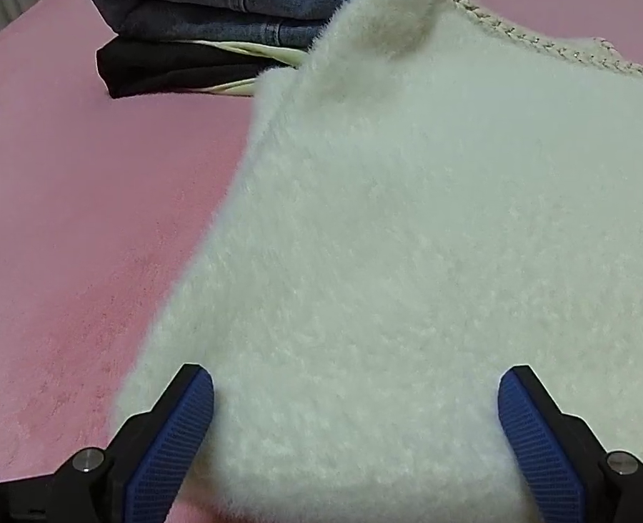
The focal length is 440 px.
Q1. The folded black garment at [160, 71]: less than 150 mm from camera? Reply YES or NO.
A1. NO

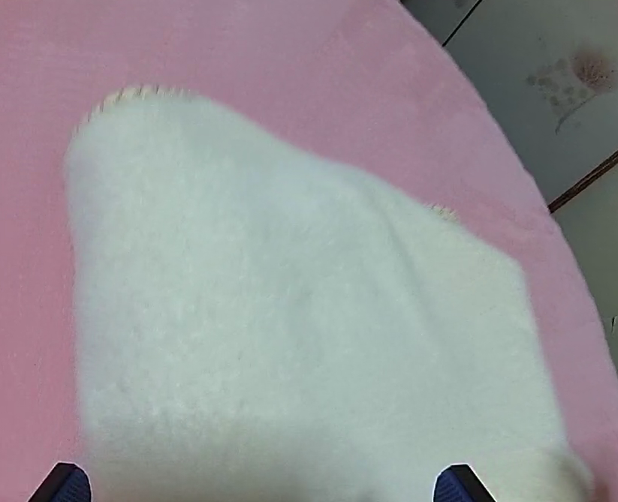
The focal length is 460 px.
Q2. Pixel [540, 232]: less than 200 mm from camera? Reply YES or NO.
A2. NO

